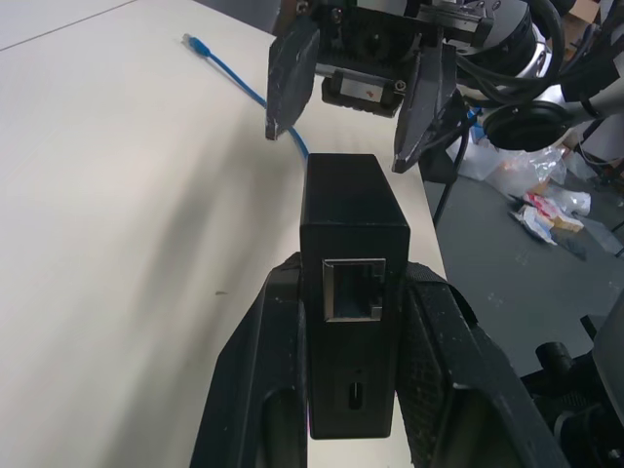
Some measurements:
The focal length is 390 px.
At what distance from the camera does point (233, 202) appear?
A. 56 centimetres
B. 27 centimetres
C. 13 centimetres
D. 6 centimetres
B
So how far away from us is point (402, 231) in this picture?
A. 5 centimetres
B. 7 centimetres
B
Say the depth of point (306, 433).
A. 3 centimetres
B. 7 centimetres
B
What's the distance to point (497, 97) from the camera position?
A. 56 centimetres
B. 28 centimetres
B
